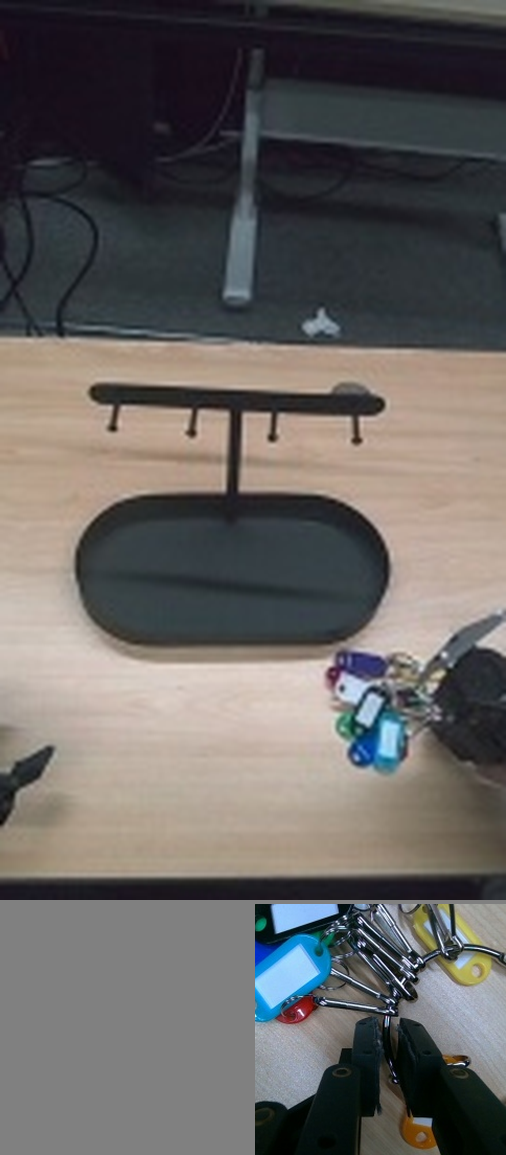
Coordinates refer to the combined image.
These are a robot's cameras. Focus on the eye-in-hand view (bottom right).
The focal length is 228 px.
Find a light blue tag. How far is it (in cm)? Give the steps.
Location: (283, 977)
Endpoints: (267, 956), (295, 995)
Apparent size = √((295 - 267)² + (995 - 956)²) = 48 px
Real size ≈ 2.0 cm
Depth = focal length · real size / apparent size = 228 · 2.0 / 48 = 9.5 cm
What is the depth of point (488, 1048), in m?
0.12
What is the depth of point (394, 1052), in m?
0.10
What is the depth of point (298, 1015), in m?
0.10
